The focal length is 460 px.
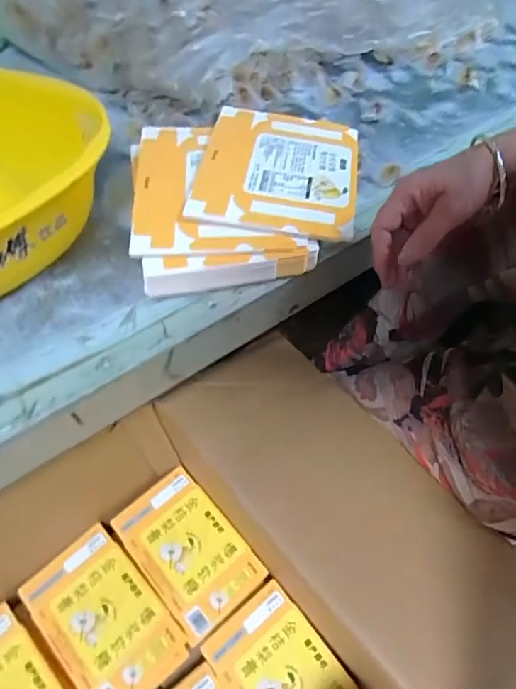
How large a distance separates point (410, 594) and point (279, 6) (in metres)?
0.572

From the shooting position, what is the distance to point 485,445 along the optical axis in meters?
0.371

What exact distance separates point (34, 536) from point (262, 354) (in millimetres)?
318

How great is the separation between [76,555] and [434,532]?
397 millimetres

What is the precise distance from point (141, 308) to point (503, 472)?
32.2 centimetres

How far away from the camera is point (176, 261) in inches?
14.27

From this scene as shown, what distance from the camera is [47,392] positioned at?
333 millimetres

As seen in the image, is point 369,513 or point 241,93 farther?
point 241,93

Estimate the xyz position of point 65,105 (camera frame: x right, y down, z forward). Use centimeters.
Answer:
(-14.9, -18.8, 38.6)

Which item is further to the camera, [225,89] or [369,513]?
[225,89]

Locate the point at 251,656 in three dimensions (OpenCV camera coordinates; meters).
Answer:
(-0.005, 0.331, 0.483)

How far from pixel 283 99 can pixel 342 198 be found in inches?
7.69

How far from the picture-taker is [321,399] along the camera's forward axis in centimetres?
48.9

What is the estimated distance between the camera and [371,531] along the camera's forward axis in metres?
0.409

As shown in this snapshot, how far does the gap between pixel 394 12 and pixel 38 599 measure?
75.8cm

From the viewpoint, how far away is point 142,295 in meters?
0.377

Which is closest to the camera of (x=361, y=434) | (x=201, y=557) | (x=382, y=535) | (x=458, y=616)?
(x=458, y=616)

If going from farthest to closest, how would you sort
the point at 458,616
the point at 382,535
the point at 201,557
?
1. the point at 201,557
2. the point at 382,535
3. the point at 458,616

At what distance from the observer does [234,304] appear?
14.63 inches

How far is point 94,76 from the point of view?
0.519 m

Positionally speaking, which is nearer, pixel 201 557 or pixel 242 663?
pixel 242 663

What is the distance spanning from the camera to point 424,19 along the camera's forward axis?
0.553 m

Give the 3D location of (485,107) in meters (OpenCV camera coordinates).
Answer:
(0.273, -0.281, 0.530)
